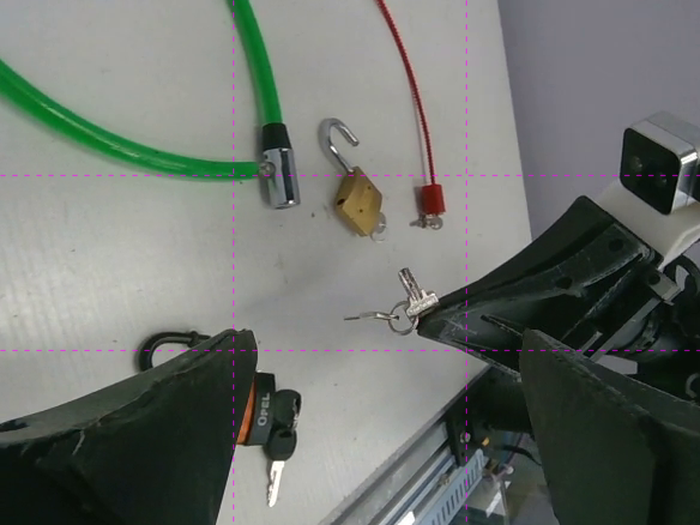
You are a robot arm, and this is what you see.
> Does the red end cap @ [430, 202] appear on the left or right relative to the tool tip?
right
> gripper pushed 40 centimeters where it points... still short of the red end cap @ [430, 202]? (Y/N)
N
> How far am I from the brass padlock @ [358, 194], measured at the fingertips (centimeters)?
26.1
